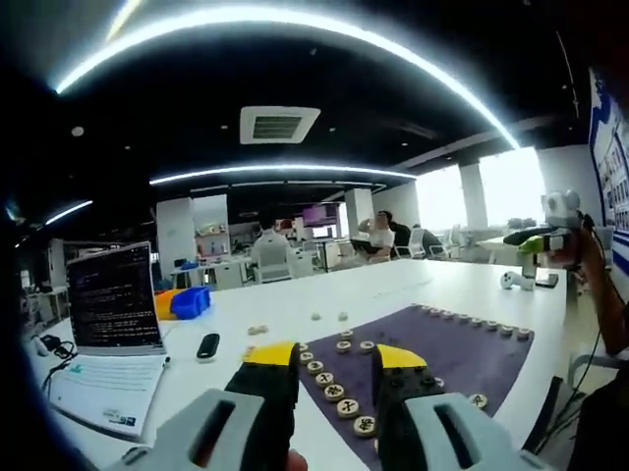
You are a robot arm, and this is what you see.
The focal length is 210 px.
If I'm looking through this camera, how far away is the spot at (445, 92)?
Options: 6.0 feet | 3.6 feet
6.0 feet
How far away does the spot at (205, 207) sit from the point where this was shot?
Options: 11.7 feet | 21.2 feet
11.7 feet
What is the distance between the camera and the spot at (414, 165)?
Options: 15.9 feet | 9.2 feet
15.9 feet
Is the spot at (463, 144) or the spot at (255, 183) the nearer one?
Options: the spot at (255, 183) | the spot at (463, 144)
the spot at (463, 144)
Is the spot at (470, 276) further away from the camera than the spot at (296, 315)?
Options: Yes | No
Yes
